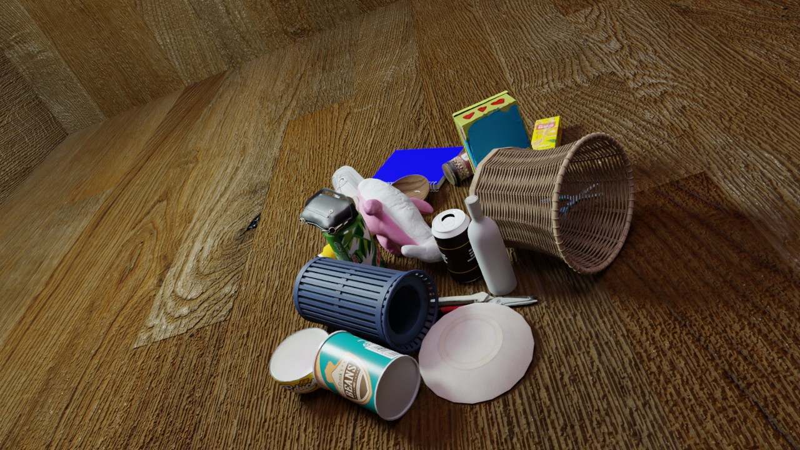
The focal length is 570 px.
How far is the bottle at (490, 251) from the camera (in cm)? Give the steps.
Opposite edges: (470, 195), (505, 294)
True size across the view ≈ 17.8 cm
Size in pixels = √((505 − 470)² + (294 − 195)²) = 105 px
Depth = focal length × true size ÷ size in pixels = 570 × 17.8 ÷ 105 = 96.6 cm
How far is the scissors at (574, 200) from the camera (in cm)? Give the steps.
Opposite edges: (541, 201), (599, 184)
True size across the view ≈ 11.8 cm
Size in pixels = √((599 − 541)² + (201 − 184)²) = 60 px
Depth = focal length × true size ÷ size in pixels = 570 × 11.8 ÷ 60 = 112.1 cm
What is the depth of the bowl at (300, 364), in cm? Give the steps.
Opposite edges: (304, 329), (303, 393)
True size across the view ≈ 11.2 cm
Size in pixels = √((304 − 303)² + (393 − 329)²) = 64 px
Depth = focal length × true size ÷ size in pixels = 570 × 11.2 ÷ 64 = 99.8 cm
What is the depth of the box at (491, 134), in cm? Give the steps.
Opposite edges: (463, 144), (522, 118)
True size across the view ≈ 12.9 cm
Size in pixels = √((522 − 463)² + (144 − 118)²) = 64 px
Depth = focal length × true size ÷ size in pixels = 570 × 12.9 ÷ 64 = 114.9 cm
